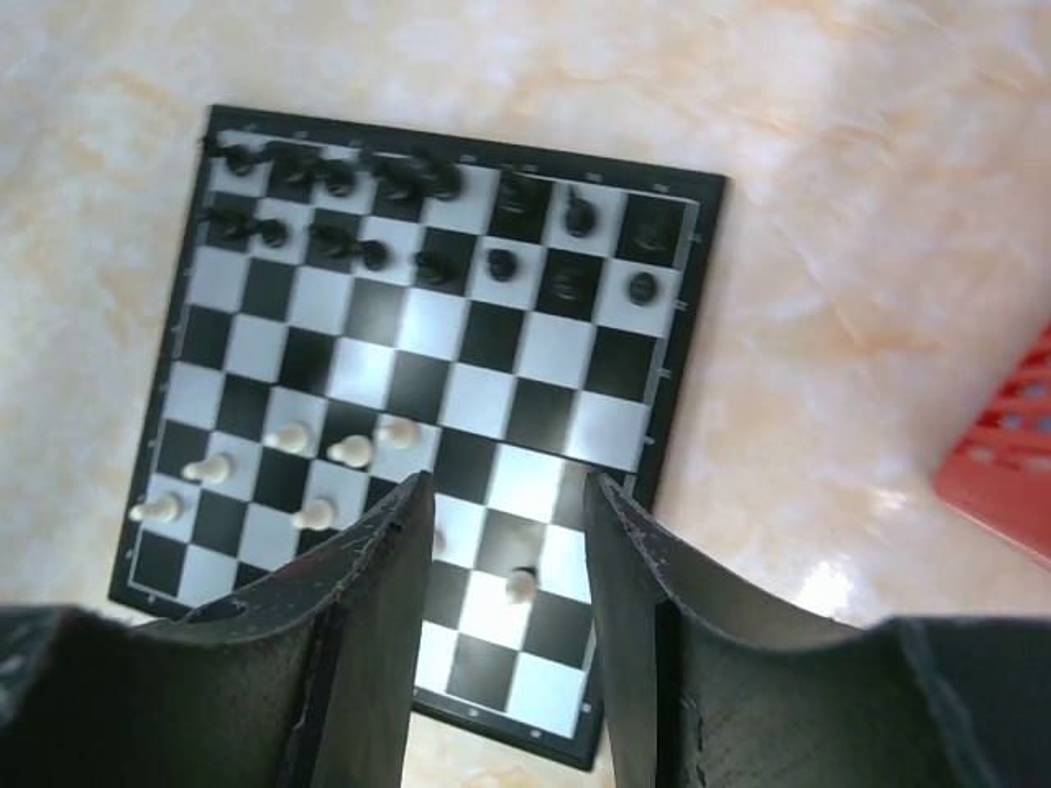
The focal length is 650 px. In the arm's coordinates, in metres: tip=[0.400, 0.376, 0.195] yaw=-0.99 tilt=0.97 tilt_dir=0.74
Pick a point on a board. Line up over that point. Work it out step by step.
Board: at (531, 384)
Spot straight below the gripper: (588, 469)
Offset right in the picture ~ -0.025 m
Offset up in the picture ~ 0.040 m
Picture right, in the arm's axes = (cos(yaw), sin(yaw)) = (cos(-0.99), sin(-0.99)) = (0.549, -0.836)
Picture up, in the arm's axes = (-sin(yaw), cos(yaw)) = (0.836, 0.549)
Move = offset right * picture right + offset up * picture up = -0.025 * (0.549, -0.836) + 0.040 * (0.836, 0.549) = (0.020, 0.043) m
New position = tip + move = (0.400, 0.376) + (0.020, 0.043) = (0.420, 0.419) m
Length of the move = sqrt(0.020**2 + 0.043**2) = 0.047 m
Lined up to begin with (within 0.02 m)? 0.047 >= 0.02, so no
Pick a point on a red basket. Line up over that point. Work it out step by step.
Red basket: at (994, 476)
Spot straight below the gripper: (588, 469)
Offset right in the picture ~ 0.146 m
Offset up in the picture ~ 0.001 m
Picture right, in the arm's axes = (cos(yaw), sin(yaw)) = (cos(-0.99), sin(-0.99)) = (0.549, -0.836)
Picture up, in the arm's axes = (-sin(yaw), cos(yaw)) = (0.836, 0.549)
Move = offset right * picture right + offset up * picture up = 0.146 * (0.549, -0.836) + 0.001 * (0.836, 0.549) = (0.081, -0.122) m
New position = tip + move = (0.400, 0.376) + (0.081, -0.122) = (0.481, 0.254) m
Length of the move = sqrt(0.081**2 + (-0.122)**2) = 0.146 m
Lined up to begin with (within 0.02 m)? 0.146 >= 0.02, so no
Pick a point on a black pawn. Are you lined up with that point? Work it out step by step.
Black pawn: at (501, 258)
Spot straight below the gripper: (588, 469)
Offset right in the picture ~ -0.037 m
Offset up in the picture ~ 0.098 m
Picture right, in the arm's axes = (cos(yaw), sin(yaw)) = (cos(-0.99), sin(-0.99)) = (0.549, -0.836)
Picture up, in the arm's axes = (-sin(yaw), cos(yaw)) = (0.836, 0.549)
Move = offset right * picture right + offset up * picture up = -0.037 * (0.549, -0.836) + 0.098 * (0.836, 0.549) = (0.062, 0.085) m
New position = tip + move = (0.400, 0.376) + (0.062, 0.085) = (0.462, 0.461) m
Length of the move = sqrt(0.062**2 + 0.085**2) = 0.105 m
Lined up (within 0.02 m)? 0.105 >= 0.02, so no
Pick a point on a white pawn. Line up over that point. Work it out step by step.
White pawn: at (161, 509)
Spot straight below the gripper: (588, 469)
Offset right in the picture ~ -0.227 m
Offset up in the picture ~ -0.025 m
Picture right, in the arm's axes = (cos(yaw), sin(yaw)) = (cos(-0.99), sin(-0.99)) = (0.549, -0.836)
Picture up, in the arm's axes = (-sin(yaw), cos(yaw)) = (0.836, 0.549)
Move = offset right * picture right + offset up * picture up = -0.227 * (0.549, -0.836) + (-0.025) * (0.836, 0.549) = (-0.146, 0.176) m
New position = tip + move = (0.400, 0.376) + (-0.146, 0.176) = (0.254, 0.552) m
Length of the move = sqrt((-0.146)**2 + 0.176**2) = 0.229 m
Lined up to begin with (within 0.02 m)? 0.229 >= 0.02, so no
